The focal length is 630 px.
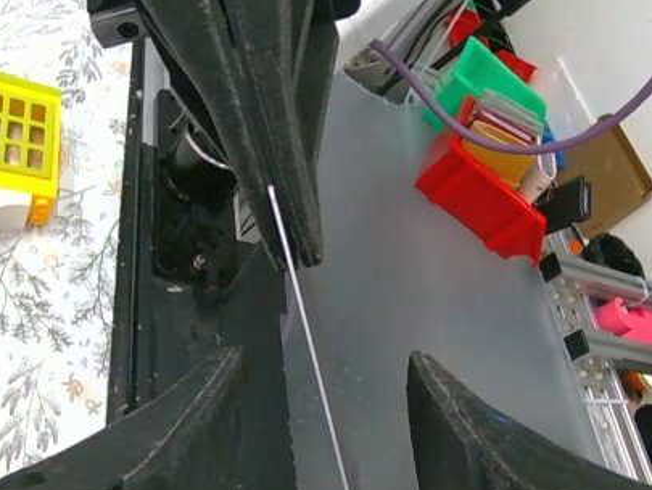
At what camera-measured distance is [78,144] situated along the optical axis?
0.514m

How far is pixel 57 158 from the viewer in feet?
1.492

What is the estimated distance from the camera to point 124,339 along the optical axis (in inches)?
17.42

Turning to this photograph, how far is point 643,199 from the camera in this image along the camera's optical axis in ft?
7.663

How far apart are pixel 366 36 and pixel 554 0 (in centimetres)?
284.4

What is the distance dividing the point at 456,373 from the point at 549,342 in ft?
0.587

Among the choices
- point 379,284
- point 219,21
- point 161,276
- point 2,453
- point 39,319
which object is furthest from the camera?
point 379,284

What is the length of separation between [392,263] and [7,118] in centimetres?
36.8

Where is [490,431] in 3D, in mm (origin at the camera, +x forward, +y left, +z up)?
(91, -24, -27)

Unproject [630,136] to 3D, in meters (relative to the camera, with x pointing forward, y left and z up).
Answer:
(2.497, -1.203, 0.428)

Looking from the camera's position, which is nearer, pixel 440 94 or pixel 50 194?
pixel 50 194

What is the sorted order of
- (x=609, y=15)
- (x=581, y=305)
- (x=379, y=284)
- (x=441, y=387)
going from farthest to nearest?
(x=609, y=15)
(x=581, y=305)
(x=379, y=284)
(x=441, y=387)

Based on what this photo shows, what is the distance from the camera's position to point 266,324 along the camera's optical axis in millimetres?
515

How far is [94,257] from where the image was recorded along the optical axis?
1.526 feet

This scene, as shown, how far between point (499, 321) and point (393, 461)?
24.8 centimetres

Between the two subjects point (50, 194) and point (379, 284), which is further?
point (379, 284)

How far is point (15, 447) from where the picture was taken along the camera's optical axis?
36.6 centimetres

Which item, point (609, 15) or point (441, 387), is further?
point (609, 15)

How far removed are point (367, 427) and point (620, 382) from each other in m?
0.408

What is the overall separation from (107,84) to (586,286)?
610 mm

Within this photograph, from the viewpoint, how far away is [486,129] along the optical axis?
2.274 ft

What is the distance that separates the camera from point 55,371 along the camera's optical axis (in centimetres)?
40.4

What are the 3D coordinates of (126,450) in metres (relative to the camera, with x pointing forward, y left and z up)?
(0.083, 0.027, -0.028)
